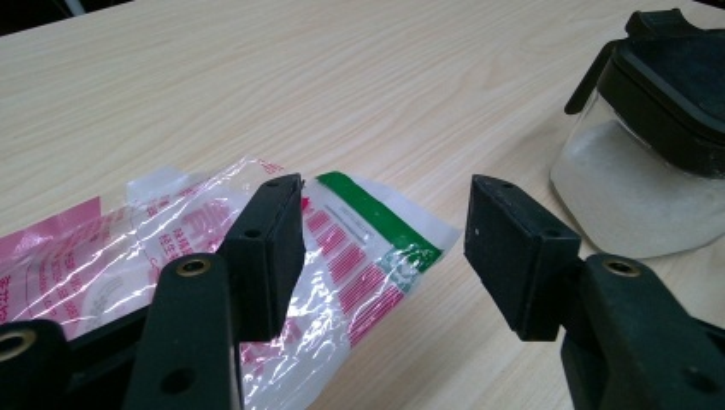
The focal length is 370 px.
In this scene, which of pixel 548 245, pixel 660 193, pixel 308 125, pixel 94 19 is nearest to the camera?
pixel 548 245

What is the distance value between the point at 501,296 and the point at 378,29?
0.327m

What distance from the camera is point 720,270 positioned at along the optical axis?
18.9cm

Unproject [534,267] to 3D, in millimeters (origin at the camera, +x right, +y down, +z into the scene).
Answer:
(36, 13, 77)

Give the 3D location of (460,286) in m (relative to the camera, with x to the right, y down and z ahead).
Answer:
(0.050, 0.041, 0.184)

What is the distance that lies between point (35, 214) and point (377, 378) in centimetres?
21.4

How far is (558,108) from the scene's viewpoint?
27.5cm

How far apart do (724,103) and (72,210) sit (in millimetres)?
286

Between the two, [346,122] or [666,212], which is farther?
[346,122]

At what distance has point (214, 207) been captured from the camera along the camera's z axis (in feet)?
0.533

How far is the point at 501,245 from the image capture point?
0.292 feet

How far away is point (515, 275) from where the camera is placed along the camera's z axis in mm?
83

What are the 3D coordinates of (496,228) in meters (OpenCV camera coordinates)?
(0.034, 0.006, 0.091)

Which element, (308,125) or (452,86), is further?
(452,86)

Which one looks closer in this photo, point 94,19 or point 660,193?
point 660,193

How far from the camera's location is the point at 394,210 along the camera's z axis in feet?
0.518

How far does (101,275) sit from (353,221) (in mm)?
110

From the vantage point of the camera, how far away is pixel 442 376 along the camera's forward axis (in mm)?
157

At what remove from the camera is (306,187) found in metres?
0.182

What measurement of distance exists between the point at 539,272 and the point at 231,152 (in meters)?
0.214

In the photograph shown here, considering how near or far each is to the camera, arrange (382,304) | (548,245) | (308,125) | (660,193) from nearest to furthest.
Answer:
(548,245) < (382,304) < (660,193) < (308,125)

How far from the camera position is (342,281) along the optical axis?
0.142 metres

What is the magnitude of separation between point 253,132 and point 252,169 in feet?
0.312
